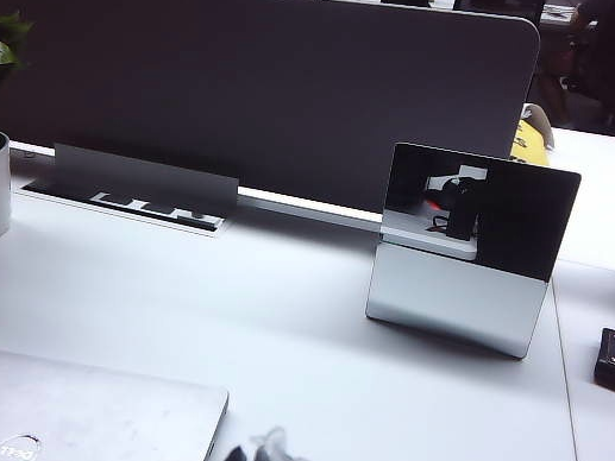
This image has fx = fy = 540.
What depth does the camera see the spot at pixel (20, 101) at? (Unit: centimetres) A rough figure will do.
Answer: 103cm
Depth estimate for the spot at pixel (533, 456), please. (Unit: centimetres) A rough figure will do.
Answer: 53cm
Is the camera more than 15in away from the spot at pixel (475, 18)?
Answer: Yes
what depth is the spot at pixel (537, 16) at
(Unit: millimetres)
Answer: 3211mm
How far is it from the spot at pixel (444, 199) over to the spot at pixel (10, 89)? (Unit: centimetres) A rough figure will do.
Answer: 85cm
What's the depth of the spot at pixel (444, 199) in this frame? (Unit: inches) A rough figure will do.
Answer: 24in
